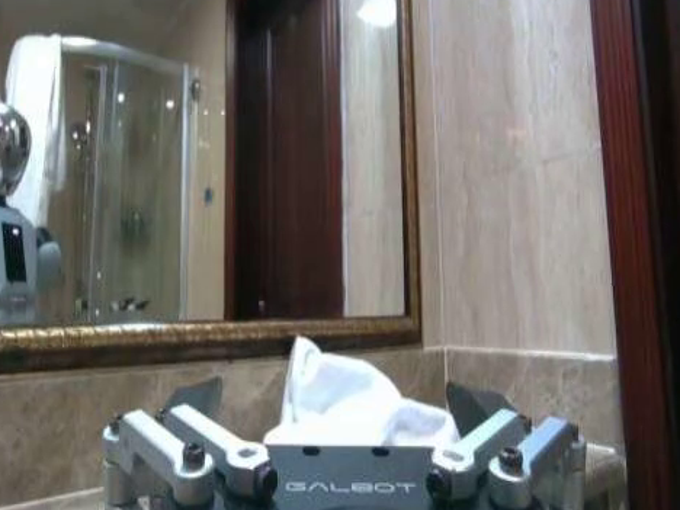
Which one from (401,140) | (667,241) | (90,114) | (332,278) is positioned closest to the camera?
(667,241)

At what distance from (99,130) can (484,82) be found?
2.101 m

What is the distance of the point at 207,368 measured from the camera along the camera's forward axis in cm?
73.4

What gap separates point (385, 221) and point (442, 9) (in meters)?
0.421

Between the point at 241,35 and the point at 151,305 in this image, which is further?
the point at 151,305

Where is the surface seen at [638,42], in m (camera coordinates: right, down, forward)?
(0.508, -0.272, 0.822)

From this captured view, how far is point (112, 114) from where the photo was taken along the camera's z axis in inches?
96.77

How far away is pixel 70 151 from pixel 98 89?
29.0 centimetres

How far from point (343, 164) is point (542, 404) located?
0.730 m

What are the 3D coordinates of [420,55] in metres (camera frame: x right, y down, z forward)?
(0.203, -0.378, 1.196)

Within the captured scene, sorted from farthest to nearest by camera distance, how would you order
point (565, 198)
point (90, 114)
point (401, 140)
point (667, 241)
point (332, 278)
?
point (90, 114) > point (332, 278) > point (401, 140) > point (565, 198) > point (667, 241)

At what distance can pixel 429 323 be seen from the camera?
3.597ft

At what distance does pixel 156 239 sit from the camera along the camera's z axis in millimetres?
2586

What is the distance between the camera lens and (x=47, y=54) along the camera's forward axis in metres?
2.039

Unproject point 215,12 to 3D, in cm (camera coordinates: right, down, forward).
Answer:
(-59.0, -86.5, 218.3)

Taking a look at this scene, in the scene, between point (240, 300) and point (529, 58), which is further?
point (240, 300)

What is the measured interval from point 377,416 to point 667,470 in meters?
0.448

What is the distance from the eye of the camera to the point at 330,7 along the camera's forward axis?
1.498 meters

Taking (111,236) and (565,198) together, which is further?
(111,236)

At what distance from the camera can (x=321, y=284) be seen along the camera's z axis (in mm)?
1479

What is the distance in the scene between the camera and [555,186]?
0.942m

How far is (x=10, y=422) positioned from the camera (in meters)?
0.562

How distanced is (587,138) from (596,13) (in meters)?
0.167
